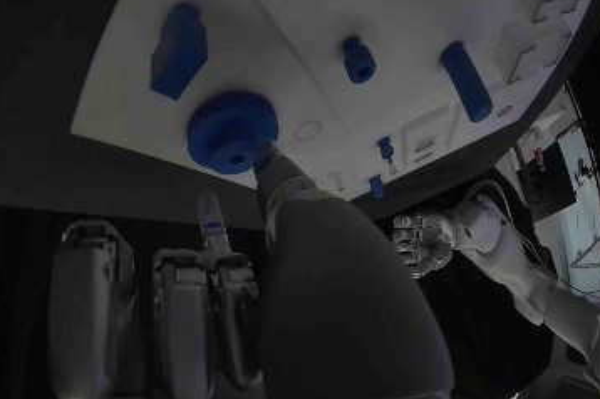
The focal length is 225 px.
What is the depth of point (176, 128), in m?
0.137
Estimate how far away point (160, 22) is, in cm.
7.4
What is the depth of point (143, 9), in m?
0.066
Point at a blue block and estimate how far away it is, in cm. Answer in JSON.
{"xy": [178, 49], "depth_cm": 6.5}
